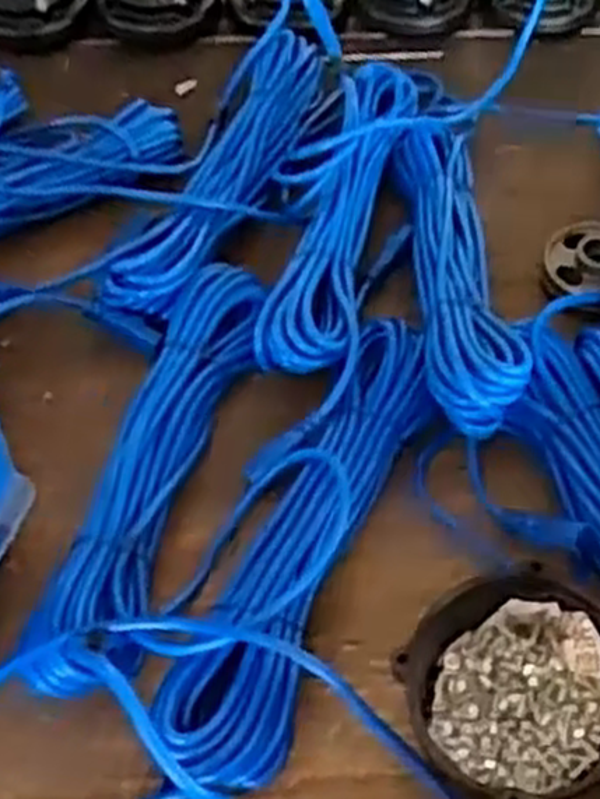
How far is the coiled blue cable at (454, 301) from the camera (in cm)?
83.5
